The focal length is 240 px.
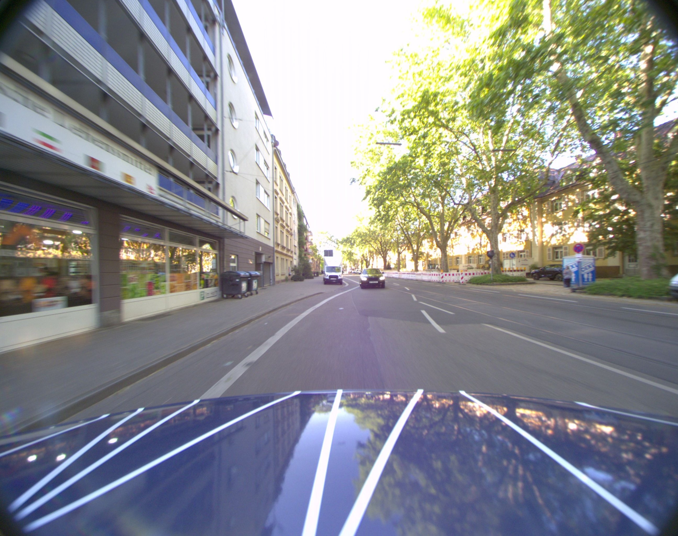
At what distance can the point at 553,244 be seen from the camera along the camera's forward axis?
29188 mm

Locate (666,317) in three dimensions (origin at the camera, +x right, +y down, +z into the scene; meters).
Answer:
(10.42, 1.49, 7.61)

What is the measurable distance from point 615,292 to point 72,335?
811 inches

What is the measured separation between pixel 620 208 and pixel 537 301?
21045mm

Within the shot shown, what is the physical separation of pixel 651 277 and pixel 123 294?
21.7 meters

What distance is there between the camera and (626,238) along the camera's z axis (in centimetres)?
1811

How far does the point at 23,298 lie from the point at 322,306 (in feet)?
27.2

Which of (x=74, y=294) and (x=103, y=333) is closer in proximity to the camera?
(x=74, y=294)

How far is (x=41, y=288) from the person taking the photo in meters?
4.75

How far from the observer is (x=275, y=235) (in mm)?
25381

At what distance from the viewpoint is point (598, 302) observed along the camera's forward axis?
1115 centimetres

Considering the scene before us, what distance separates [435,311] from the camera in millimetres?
9110

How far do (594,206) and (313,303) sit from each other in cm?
2821

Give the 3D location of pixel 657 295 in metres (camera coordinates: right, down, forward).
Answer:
(13.70, 1.09, 10.27)

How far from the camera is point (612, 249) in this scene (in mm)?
18929

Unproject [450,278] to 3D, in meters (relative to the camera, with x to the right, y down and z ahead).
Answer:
(12.17, 0.86, 26.39)

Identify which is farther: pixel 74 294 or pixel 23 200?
pixel 74 294

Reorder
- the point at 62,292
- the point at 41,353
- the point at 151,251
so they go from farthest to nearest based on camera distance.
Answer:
the point at 151,251 > the point at 62,292 > the point at 41,353

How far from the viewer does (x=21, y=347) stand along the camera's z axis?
440cm

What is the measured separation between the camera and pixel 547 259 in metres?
30.0

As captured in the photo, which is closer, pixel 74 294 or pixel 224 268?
pixel 74 294

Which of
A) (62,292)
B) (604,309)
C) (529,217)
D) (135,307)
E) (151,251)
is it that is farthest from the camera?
(529,217)

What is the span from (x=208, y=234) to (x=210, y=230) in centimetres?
141
